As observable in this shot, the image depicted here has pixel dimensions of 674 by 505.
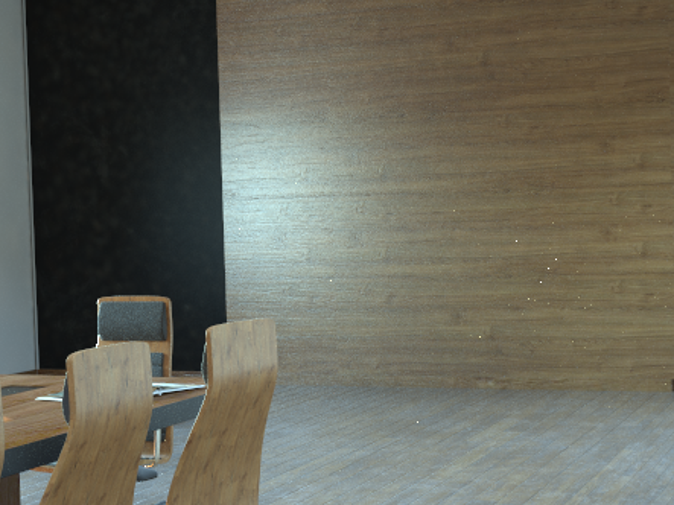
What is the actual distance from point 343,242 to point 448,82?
5.46 ft

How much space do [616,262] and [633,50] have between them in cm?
171

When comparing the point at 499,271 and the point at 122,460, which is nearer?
the point at 122,460

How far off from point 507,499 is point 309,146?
5.61 m

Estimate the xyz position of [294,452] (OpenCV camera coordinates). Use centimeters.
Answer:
(-27, 126, 849)

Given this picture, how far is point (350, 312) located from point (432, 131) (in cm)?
174

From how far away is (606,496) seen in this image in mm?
6845

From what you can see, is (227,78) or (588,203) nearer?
(588,203)

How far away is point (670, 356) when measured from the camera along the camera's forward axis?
1077 centimetres

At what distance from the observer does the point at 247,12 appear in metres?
12.1

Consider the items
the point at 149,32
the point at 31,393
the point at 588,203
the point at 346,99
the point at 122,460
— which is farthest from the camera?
the point at 149,32

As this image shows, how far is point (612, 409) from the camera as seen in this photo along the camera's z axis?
9874mm

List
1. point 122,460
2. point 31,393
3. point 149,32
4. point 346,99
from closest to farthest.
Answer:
1. point 122,460
2. point 31,393
3. point 346,99
4. point 149,32

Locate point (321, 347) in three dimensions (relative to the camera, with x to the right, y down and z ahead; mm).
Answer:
(-132, 842, 11915)

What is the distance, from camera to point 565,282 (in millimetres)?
11072

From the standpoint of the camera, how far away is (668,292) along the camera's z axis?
35.3 ft

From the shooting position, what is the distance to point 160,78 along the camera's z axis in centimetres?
1254

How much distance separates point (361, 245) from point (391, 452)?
11.9ft

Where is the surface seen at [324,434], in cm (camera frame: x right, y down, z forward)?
(-8, 124, 917)

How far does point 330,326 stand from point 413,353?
0.79 meters

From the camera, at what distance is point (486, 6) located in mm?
11255

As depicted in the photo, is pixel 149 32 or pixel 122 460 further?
pixel 149 32

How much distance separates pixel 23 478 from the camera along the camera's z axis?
7904 mm
